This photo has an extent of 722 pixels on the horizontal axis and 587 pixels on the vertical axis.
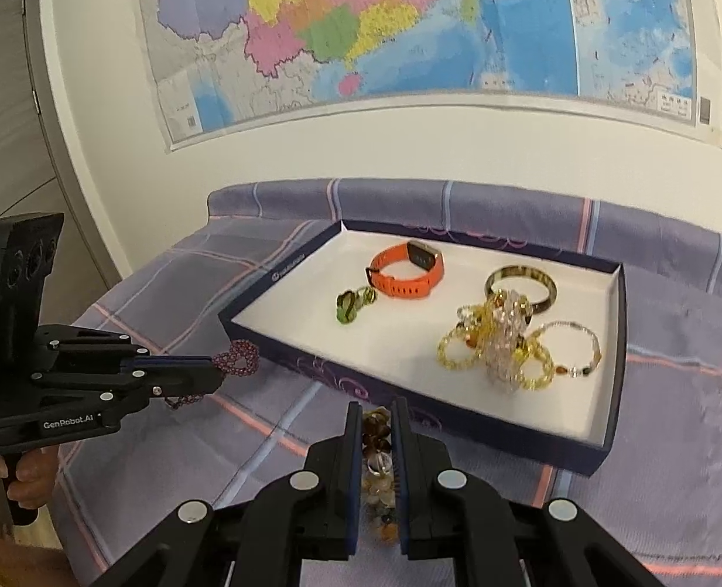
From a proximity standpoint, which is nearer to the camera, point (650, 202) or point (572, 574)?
point (572, 574)

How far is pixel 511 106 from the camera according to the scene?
0.33 metres

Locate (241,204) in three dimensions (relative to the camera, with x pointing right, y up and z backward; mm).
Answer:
(-212, 160, -603)

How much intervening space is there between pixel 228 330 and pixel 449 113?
329 mm

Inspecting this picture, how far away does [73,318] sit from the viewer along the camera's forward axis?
1099 mm

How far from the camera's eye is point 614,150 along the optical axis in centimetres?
28.4

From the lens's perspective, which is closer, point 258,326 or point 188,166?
point 258,326

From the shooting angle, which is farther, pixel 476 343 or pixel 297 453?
pixel 476 343

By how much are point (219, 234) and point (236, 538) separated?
513 millimetres

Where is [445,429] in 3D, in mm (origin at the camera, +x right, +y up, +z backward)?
(49, -78, -192)

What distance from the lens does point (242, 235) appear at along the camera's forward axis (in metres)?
0.49

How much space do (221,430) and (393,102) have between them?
39.5 cm

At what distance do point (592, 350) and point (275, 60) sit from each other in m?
0.53

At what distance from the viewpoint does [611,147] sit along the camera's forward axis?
0.932ft

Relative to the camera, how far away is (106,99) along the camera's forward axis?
2.388ft

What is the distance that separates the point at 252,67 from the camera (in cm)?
46.1

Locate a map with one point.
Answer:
[401,6]

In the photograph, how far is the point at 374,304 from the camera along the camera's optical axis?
30.5 cm
